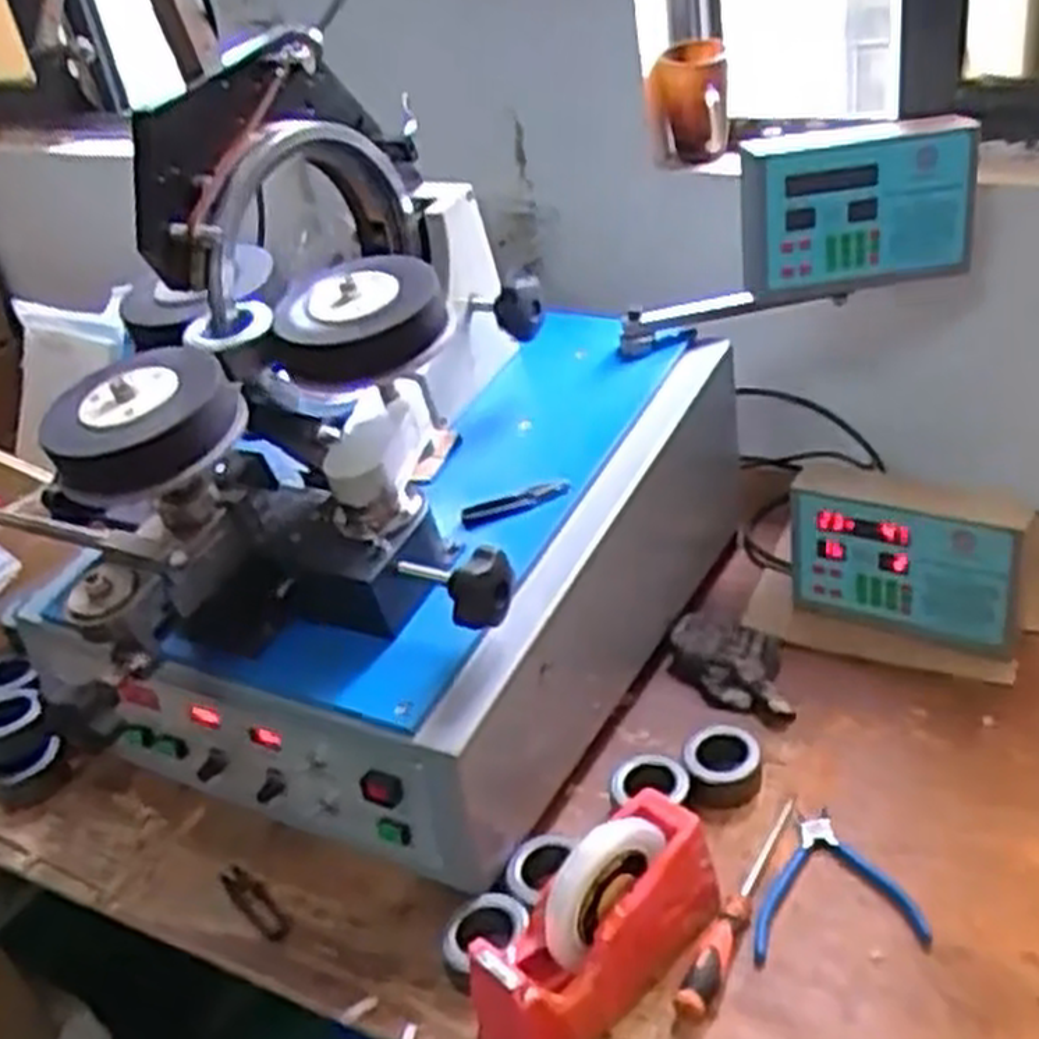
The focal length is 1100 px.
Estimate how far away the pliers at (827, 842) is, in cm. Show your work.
Opposite edges: (751, 935), (932, 935)
Physical span across the line of sight ≈ 14.4 cm
Span in the image = 932 - 751 = 181 px
Depth = focal length * physical span / span in the image = 1100 * 14.4 / 181 = 87.5 cm
